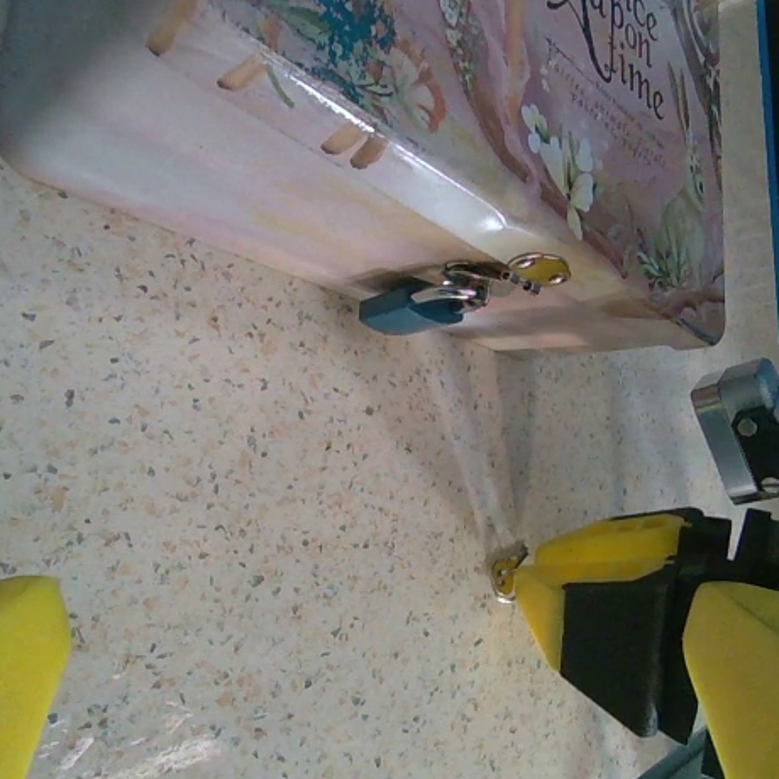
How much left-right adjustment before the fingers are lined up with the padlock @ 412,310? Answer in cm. right by 1.0
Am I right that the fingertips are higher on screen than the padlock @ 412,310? no
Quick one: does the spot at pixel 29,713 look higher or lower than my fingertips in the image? lower
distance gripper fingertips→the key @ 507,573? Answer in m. 0.206
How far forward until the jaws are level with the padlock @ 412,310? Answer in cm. 11.5
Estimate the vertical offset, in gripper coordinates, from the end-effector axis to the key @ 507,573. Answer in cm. down by 13.3
